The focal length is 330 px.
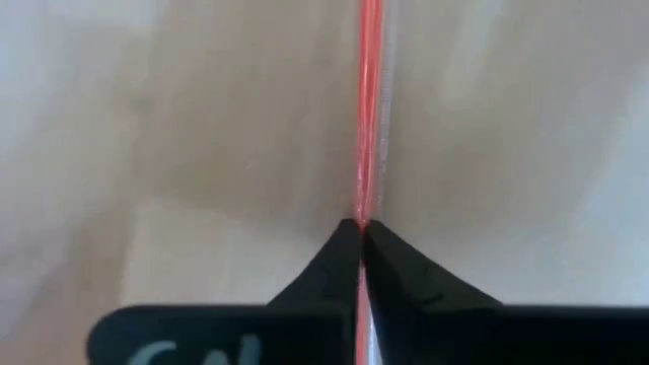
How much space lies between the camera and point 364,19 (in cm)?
12.1

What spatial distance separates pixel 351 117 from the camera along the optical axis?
0.13 m

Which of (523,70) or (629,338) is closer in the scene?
(629,338)

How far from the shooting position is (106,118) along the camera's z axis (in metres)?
0.12

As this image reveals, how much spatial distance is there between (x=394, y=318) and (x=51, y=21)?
5.59 inches

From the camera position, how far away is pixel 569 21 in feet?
0.42

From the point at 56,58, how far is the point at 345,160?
0.358ft

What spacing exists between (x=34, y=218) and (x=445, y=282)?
0.484 ft

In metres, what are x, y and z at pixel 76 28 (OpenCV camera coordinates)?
(-0.085, -0.052, 0.112)

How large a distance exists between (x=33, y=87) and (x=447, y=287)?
0.15m

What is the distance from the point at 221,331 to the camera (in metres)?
0.04

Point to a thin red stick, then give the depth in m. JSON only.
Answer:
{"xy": [369, 101], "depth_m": 0.128}

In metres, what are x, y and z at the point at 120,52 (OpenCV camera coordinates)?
(-0.072, -0.045, 0.115)

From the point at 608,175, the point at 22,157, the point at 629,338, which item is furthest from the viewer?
the point at 608,175

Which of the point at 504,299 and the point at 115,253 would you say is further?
the point at 504,299

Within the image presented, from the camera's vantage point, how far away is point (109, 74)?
11.6 centimetres

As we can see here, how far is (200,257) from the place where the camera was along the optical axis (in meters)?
0.14

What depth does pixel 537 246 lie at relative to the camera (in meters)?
0.15
